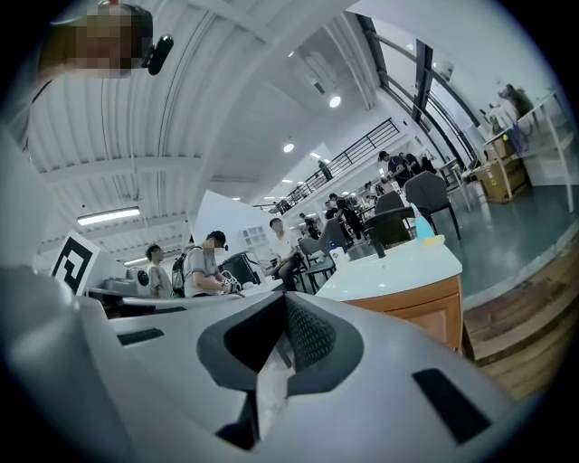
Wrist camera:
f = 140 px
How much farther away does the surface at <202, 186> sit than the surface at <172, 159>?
0.66 meters
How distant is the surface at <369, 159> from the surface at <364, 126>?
1.59 meters
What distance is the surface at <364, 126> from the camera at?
4.60 meters
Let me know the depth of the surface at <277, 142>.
5.80 meters
